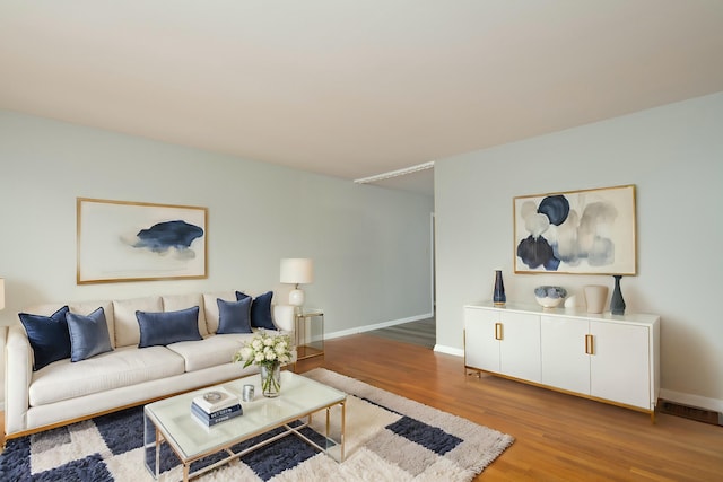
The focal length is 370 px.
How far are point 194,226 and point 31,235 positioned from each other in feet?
4.60

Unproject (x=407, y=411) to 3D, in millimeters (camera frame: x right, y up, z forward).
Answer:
(363, -1355, 2926)

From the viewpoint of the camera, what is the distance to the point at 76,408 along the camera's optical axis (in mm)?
2623

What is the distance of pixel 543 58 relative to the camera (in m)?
2.33

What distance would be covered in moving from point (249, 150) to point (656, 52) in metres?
3.79

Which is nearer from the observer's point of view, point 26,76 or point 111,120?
point 26,76

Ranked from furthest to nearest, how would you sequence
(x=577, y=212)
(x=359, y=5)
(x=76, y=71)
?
(x=577, y=212) → (x=76, y=71) → (x=359, y=5)

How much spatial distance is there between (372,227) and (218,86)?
12.4 feet

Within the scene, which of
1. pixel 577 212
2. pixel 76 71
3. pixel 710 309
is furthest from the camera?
pixel 577 212

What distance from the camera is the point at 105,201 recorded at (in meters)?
3.62

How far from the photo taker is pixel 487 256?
14.1 ft

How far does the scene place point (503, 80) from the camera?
262cm

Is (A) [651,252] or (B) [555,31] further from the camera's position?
(A) [651,252]

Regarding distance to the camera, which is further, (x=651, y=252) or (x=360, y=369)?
(x=360, y=369)

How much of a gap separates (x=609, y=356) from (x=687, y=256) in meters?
1.06

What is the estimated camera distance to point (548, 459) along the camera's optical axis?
2270mm

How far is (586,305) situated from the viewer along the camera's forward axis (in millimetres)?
3346

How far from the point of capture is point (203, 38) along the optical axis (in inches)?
83.0

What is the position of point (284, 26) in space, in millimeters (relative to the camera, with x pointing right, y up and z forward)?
(-422, 1170, 2008)

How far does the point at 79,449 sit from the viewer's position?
238 centimetres

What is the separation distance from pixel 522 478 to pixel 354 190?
454 centimetres

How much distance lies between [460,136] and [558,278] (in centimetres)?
177

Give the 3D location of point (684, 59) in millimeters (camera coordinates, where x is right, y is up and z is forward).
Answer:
(2063, 1163, 2355)
